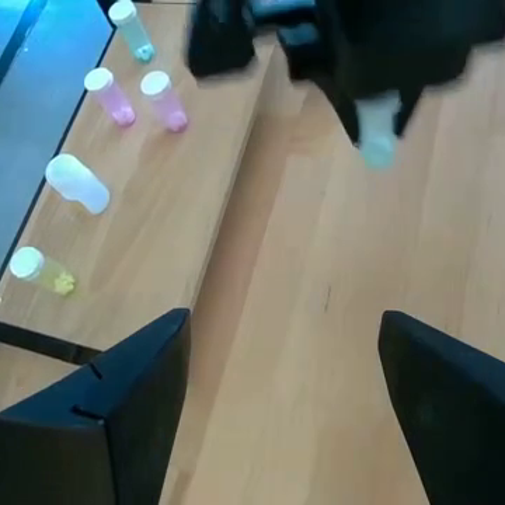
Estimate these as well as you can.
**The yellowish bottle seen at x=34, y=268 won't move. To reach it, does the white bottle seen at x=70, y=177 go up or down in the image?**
Down.

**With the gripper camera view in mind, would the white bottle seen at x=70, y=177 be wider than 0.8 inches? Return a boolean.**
True

